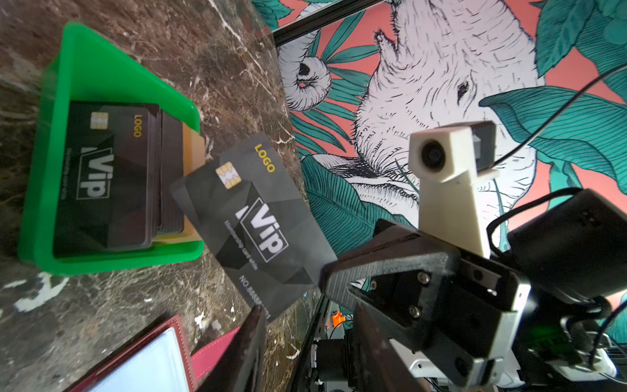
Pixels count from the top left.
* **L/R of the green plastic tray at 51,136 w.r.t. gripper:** left
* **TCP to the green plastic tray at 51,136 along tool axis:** 1.7 inches
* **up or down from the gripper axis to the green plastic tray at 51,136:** up
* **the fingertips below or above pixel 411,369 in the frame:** above
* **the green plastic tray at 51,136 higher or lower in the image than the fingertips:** higher
